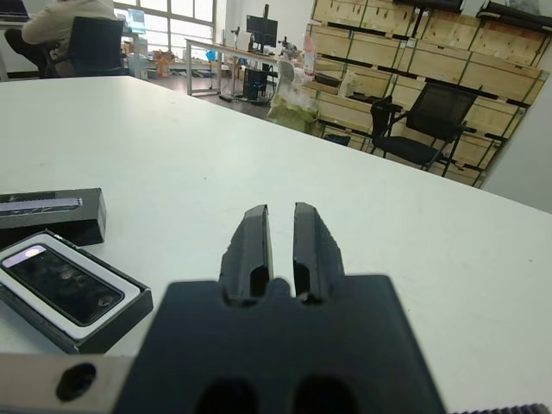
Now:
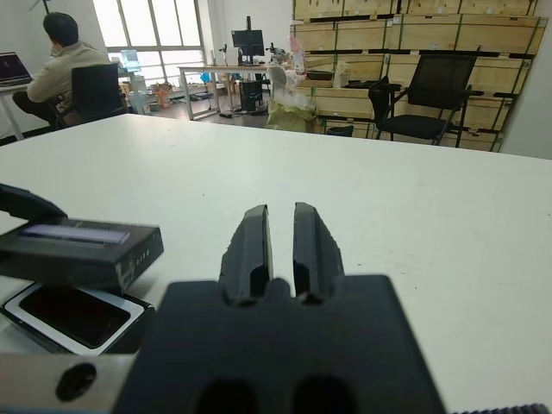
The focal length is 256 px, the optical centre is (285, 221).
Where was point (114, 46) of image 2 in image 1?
[122, 2]
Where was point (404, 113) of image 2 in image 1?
[399, 135]
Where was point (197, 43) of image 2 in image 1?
[209, 19]
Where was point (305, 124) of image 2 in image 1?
[305, 125]
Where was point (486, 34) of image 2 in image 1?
[490, 76]
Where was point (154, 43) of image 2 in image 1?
[165, 9]
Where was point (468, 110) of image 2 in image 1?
[459, 145]
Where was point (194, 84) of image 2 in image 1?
[198, 60]
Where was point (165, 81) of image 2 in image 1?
[168, 50]
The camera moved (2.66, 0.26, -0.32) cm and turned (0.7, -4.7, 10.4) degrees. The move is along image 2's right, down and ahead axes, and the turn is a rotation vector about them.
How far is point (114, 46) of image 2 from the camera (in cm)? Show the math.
In image 1: (122, 2)
Lens distortion: too large to triangulate
Depth by eye ≈ 367.6 cm
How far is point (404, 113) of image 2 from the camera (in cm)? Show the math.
In image 1: (399, 135)
Lens distortion: small
Corrected for the turn = (399, 135) rotated by (-0.7, 4.7, -10.4) degrees = (406, 114)
Disparity in x = 406 - 404 = 2 px, too small to triangulate
Depth by eye ≈ 223.6 cm
